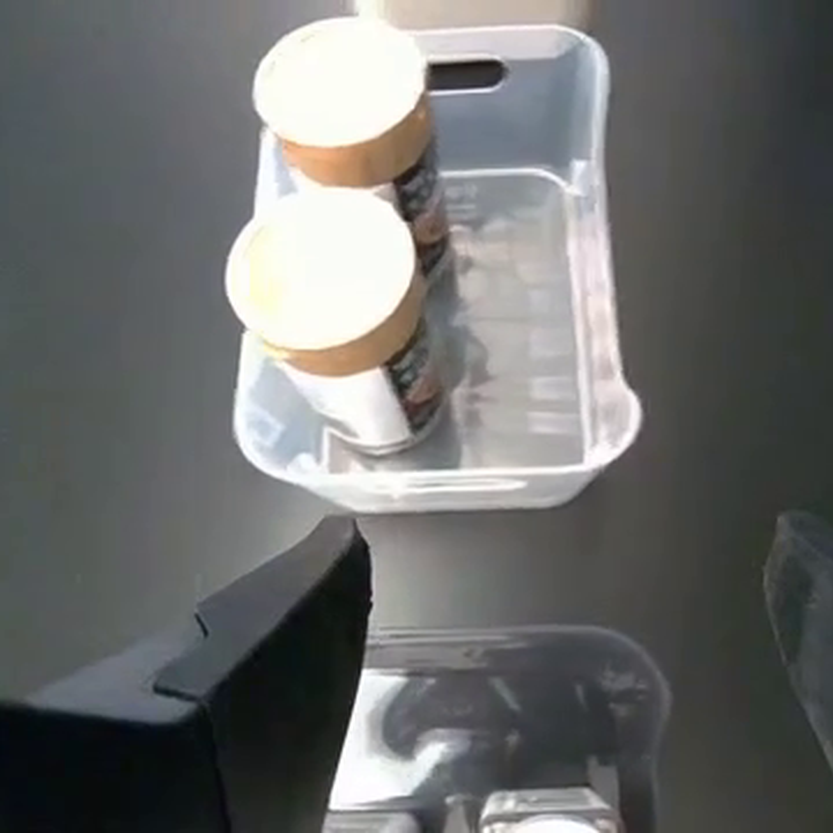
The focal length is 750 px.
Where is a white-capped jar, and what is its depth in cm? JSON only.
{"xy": [322, 264], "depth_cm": 23.7}
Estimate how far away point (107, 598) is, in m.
0.32
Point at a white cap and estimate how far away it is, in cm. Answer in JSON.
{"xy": [343, 70], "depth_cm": 26.9}
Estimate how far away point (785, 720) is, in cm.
29.5
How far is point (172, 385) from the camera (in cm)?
35.8
